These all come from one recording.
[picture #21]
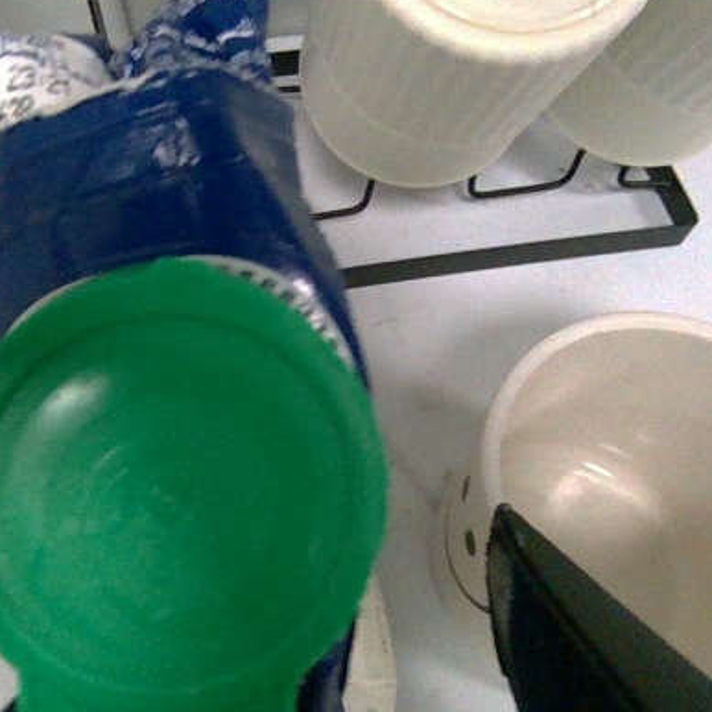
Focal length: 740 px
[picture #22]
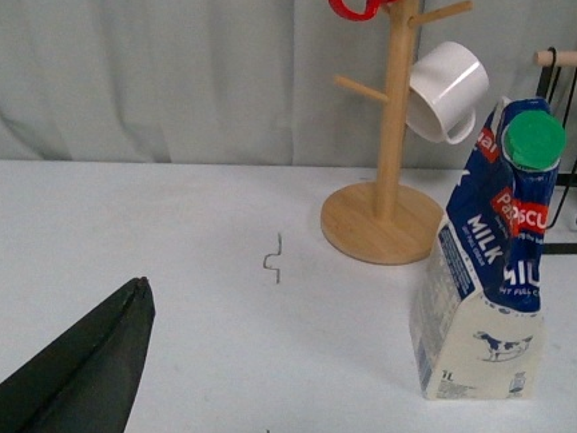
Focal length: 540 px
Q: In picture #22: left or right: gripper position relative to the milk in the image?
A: left
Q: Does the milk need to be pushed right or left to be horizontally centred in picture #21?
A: right
